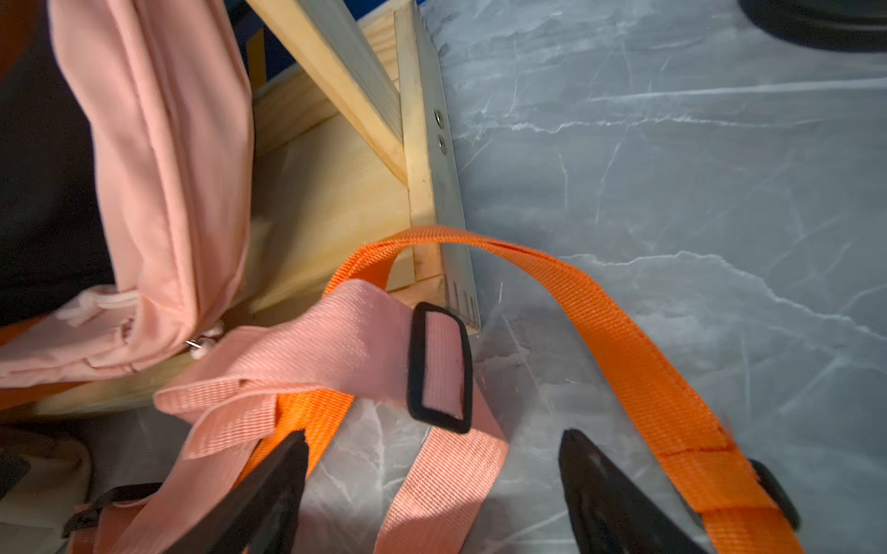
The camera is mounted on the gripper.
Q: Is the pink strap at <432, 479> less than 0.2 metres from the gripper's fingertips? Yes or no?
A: Yes.
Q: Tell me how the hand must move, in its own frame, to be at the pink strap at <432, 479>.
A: Left by 0.002 metres, down by 0.072 metres and forward by 0.035 metres.
